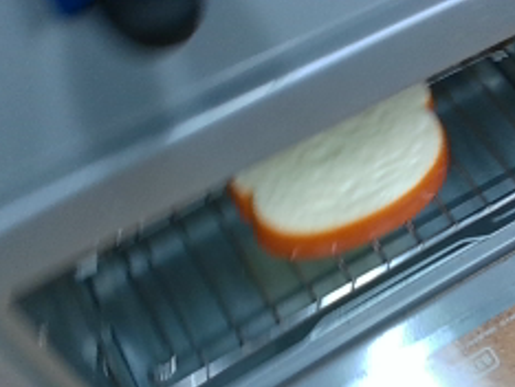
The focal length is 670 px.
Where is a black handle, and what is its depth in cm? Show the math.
Position in the image: (157, 23)
Edges: (111, 21), (199, 21)
Span in pixels = 199 − 111 = 88 px
Actual span ≈ 1.7 cm
Depth = focal length × actual span ÷ span in pixels = 670 × 1.7 ÷ 88 = 12.9 cm
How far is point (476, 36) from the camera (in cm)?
22.4
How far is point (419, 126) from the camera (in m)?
0.300
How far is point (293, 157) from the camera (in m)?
0.296
